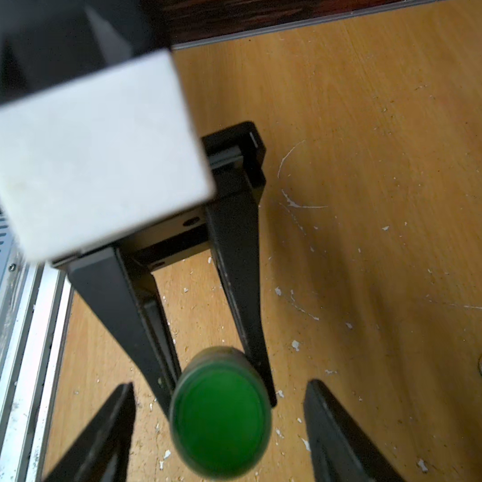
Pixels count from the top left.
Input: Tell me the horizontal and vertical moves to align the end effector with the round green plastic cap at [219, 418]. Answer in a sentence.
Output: The planar move that aligns the end effector with the round green plastic cap at [219, 418] is 0.2 cm right and 0.2 cm down.
